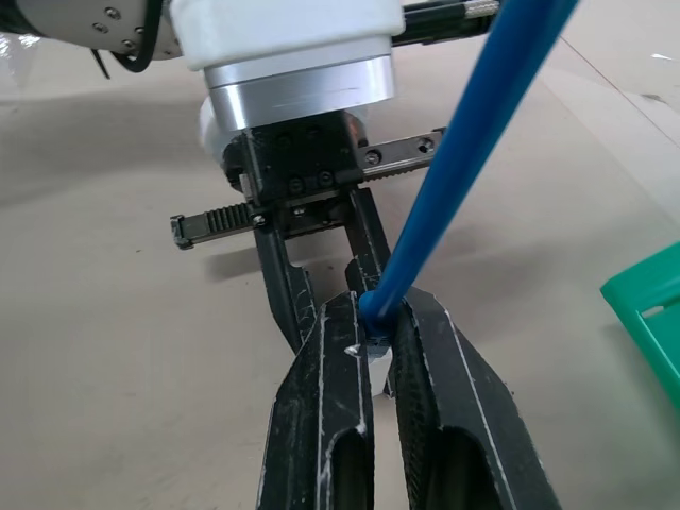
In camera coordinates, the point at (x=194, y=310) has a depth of 6.7 inches.
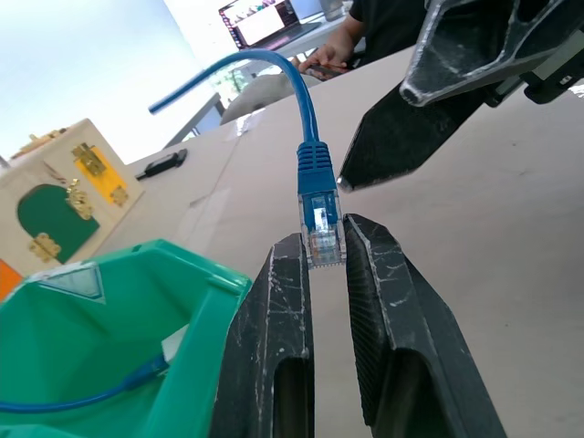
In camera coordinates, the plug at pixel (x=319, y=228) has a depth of 4.0 inches.
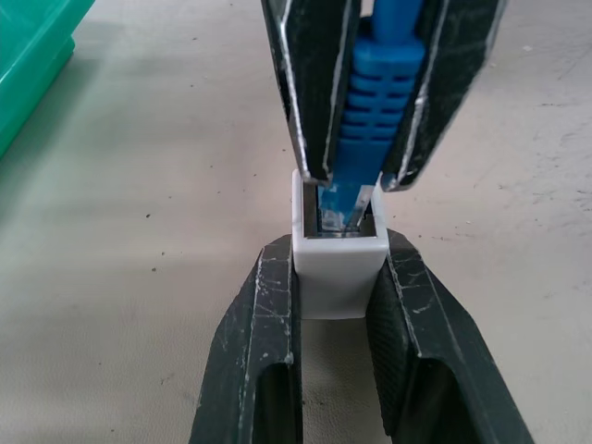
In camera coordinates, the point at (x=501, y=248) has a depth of 3.9 inches.
